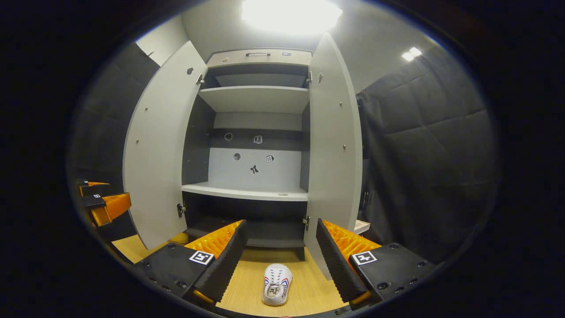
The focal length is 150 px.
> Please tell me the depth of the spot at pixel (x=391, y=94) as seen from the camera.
Estimated at 0.680 m.
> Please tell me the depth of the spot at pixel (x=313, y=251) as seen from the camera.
Estimated at 0.307 m.
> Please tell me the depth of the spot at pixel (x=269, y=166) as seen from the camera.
Estimated at 0.717 m.
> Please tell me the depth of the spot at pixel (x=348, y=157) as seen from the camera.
Estimated at 0.211 m.
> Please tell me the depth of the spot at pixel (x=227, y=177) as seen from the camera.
Estimated at 0.693 m.
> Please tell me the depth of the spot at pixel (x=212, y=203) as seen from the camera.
Estimated at 0.644 m.
